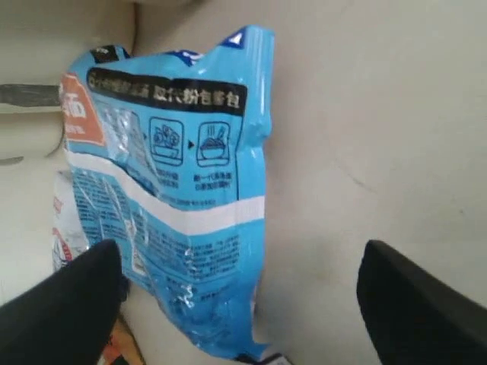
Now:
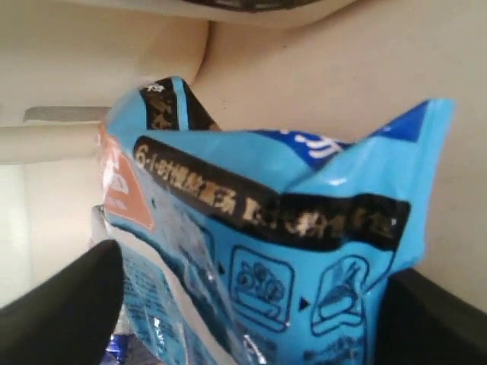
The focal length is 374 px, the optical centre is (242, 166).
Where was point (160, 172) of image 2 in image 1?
[105, 86]
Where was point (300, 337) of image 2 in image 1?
[190, 165]
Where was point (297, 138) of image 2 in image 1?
[184, 53]
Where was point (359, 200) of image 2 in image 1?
[215, 82]
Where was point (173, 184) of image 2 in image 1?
[113, 90]
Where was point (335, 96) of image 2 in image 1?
hidden
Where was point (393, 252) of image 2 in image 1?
[242, 117]
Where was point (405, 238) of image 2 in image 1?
[247, 108]
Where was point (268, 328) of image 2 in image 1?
[172, 165]
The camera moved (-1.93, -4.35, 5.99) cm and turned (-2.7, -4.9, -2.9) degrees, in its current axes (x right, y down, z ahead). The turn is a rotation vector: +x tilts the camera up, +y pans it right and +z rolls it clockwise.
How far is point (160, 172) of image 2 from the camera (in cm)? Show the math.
Match in image 1: (105, 86)
Lens distortion: small
With the camera's turn undone = (105, 86) rotated by (2.7, 4.9, 2.9) degrees = (143, 64)
Shift in y = 64 - 172 = -108 px
Pixels from centre = 64 - 166 = -102 px
Depth = (focal length * move down - pixels from centre * move ahead) / shift = (374 * (-4.35) - (-102) * 5.99) / (-108) = (-1626.9 - (-610.98)) / (-108) = -1015.92 / (-108) = 9.4 cm
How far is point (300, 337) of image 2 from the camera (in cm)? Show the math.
Match in image 1: (190, 165)
Lens distortion: small
With the camera's turn undone = (190, 165) rotated by (2.7, 4.9, 2.9) degrees = (223, 146)
Shift in y = 146 - 337 = -191 px
Pixels from centre = 146 - 166 = -20 px
Depth = (focal length * move down - pixels from centre * move ahead) / shift = (374 * (-4.35) - (-20) * 5.99) / (-191) = (-1626.9 - (-119.8)) / (-191) = -1507.1 / (-191) = 7.9 cm
